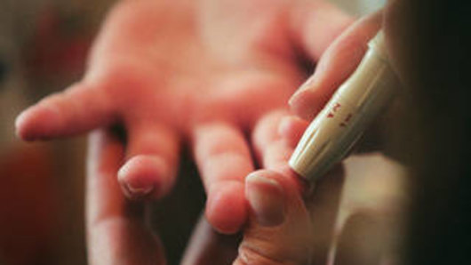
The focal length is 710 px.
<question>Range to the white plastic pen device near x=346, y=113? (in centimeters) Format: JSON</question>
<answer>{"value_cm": 22.7}</answer>
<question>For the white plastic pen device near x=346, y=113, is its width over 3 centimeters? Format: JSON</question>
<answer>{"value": false}</answer>
